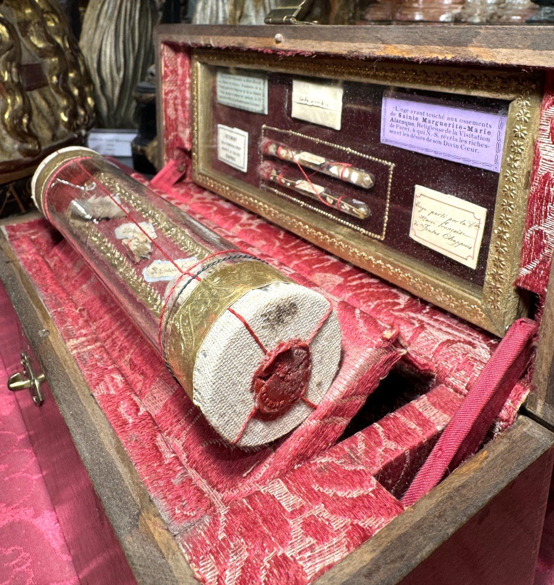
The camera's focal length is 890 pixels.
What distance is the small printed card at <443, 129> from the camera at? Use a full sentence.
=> The estimated depth of the small printed card at <443, 129> from the camera is 30.0 cm.
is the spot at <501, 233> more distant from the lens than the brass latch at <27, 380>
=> No
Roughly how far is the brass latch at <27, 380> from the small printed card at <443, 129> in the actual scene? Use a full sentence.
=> distance from the brass latch at <27, 380> to the small printed card at <443, 129> is roughly 18.5 cm
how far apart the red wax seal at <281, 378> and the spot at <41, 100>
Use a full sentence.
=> The actual distance between the red wax seal at <281, 378> and the spot at <41, 100> is close to 25.2 cm.
